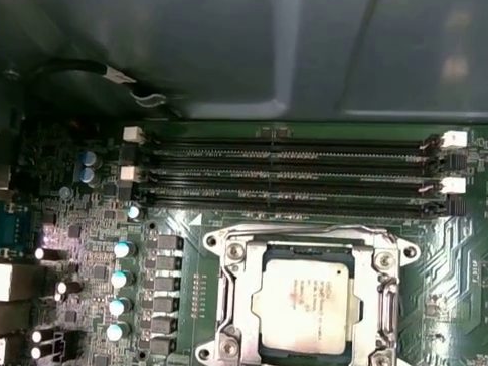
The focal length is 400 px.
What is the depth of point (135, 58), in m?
0.161
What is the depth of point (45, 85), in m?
0.170
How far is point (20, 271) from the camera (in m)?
0.193
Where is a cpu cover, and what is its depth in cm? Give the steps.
Pixel: (385, 300)
Edge pixels: (217, 304), (398, 310)
Span in pixels = √((398 − 217)² + (310 − 304)²) = 181 px
True span ≈ 8.3 cm
Depth = focal length × true span ÷ span in pixels = 400 × 8.3 ÷ 181 = 18.3 cm
